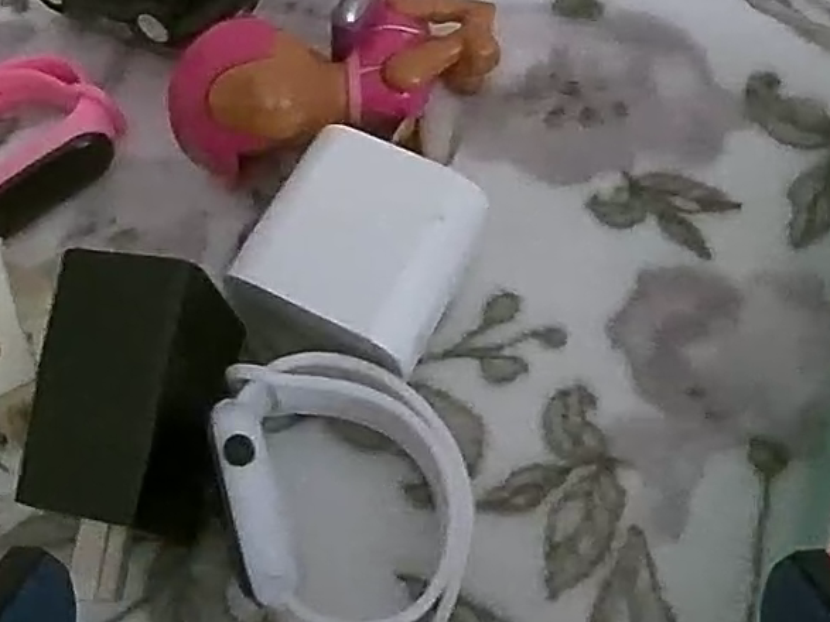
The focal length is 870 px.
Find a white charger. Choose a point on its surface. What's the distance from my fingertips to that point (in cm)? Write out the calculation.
Where the fingertips would meet: at (410, 542), depth ≈ 13.1 cm
White charger: at (357, 259), depth ≈ 17.6 cm
Forward = object depth − fingertip depth = 17.6 − 13.1 = 4.5 cm
Right of the fingertips ≈ -1.1 cm
Down from the fingertips ≈ -4.6 cm
Distance = √(forward² + right² + down²) = √(4.5² + (-1.1)² + (-4.6)²) = 6.5 cm
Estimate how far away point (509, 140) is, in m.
0.216
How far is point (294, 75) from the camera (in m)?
0.188
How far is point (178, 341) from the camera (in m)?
0.159
